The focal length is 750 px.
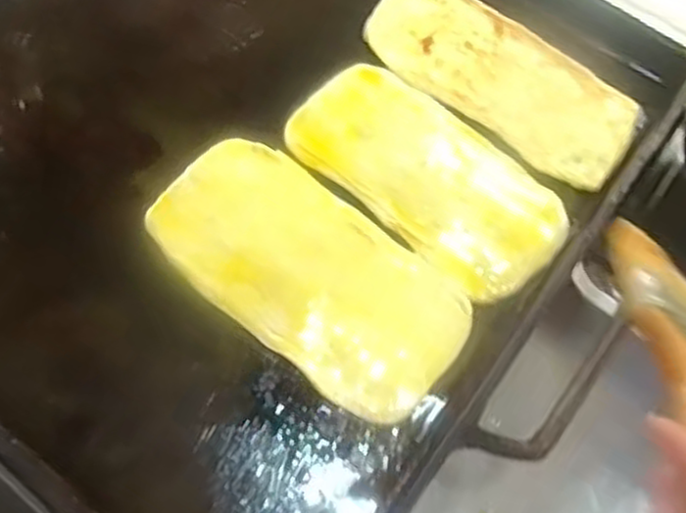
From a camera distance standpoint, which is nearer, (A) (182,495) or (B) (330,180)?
(A) (182,495)

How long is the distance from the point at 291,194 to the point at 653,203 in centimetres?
30.7

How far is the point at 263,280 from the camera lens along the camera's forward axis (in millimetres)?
456

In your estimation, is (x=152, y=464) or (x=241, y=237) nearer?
(x=152, y=464)

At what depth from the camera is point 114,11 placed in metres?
0.534

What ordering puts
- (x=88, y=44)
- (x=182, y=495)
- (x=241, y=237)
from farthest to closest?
1. (x=88, y=44)
2. (x=241, y=237)
3. (x=182, y=495)

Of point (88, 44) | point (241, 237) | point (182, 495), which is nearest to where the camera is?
point (182, 495)

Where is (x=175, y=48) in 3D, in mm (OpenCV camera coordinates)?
(-124, -153, 524)

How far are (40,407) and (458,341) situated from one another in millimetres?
246

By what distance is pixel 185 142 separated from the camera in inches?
19.49

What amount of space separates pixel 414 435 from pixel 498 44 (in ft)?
0.942

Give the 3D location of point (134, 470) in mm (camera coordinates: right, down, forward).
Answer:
(-116, 116, 409)

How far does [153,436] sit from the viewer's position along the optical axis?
417 mm

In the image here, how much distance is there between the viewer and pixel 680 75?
53.7cm

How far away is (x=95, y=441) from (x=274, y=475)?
10.1cm

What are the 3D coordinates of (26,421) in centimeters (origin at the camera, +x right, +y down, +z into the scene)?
(-17.8, 9.2, 40.6)

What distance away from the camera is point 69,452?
0.405 meters

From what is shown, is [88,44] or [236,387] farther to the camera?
[88,44]

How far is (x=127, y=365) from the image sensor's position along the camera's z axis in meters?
0.427

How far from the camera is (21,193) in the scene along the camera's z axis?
0.461 m

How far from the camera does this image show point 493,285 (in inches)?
18.75

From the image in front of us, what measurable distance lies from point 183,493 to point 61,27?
0.340 metres

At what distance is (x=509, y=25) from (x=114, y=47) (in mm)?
294
